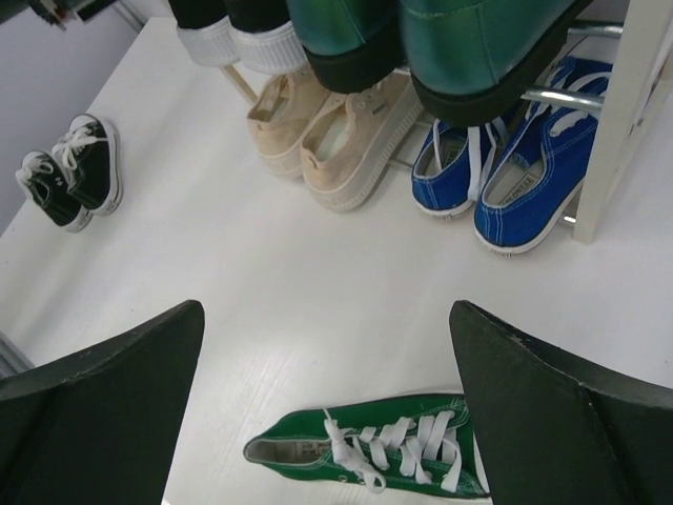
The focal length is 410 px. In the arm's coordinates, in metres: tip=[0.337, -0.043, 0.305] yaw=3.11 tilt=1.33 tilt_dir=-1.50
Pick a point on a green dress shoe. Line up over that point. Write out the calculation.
Green dress shoe: at (477, 53)
Where the gripper would land: (434, 394)
Error right in the image ≈ 0.070 m
Error up in the image ≈ 0.148 m
Image right, in the arm's axes = (cos(yaw), sin(yaw)) = (cos(3.11), sin(3.11)) = (-1.000, 0.032)
Image up, in the arm's axes = (-sin(yaw), cos(yaw)) = (-0.032, -1.000)
Move = error right × image right + error up × image up = 0.070 × (-1.000, 0.032) + 0.148 × (-0.032, -1.000) = (-0.075, -0.146) m
Target = tip + move = (0.337, -0.043) + (-0.075, -0.146) = (0.262, -0.189) m
Distance to move = √((-0.075)² + (-0.146)²) = 0.164 m
Lined up before moving (within 0.02 m)? 0.164 ≥ 0.02, so no
